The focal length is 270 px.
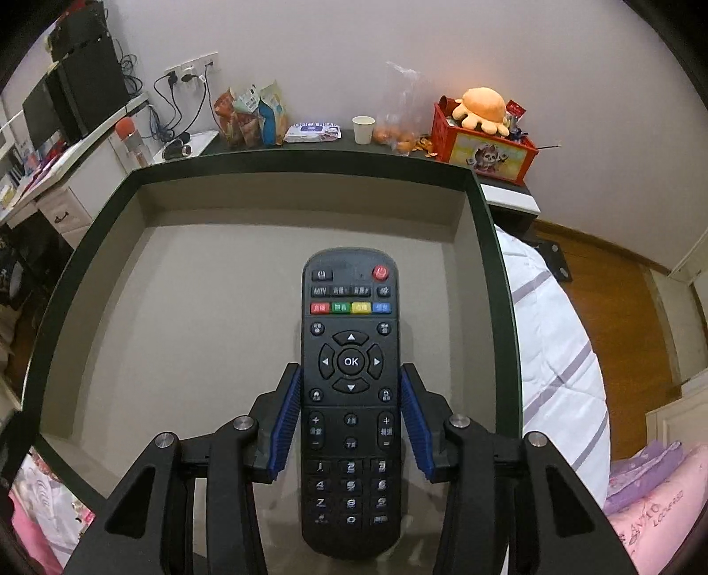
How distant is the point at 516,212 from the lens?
732mm

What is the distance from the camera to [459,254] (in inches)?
6.70

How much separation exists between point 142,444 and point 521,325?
0.852 ft

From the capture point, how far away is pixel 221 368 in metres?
0.14

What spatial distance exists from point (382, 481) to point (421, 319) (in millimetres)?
96

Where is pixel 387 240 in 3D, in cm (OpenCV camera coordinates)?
(2.8, -4.5, 19.0)

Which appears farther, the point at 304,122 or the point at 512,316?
the point at 304,122

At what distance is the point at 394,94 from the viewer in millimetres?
670

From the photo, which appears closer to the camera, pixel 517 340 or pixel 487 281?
pixel 517 340

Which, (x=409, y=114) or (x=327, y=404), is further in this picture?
(x=409, y=114)

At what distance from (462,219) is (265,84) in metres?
0.97

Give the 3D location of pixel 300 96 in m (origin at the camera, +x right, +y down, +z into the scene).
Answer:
(-0.172, -0.735, 0.752)

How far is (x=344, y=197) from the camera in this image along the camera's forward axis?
0.18 meters

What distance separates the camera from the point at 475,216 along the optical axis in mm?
147

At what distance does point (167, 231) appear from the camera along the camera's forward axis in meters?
0.20

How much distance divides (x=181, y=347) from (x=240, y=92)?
1.02 meters

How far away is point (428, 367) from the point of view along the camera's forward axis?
0.15 meters
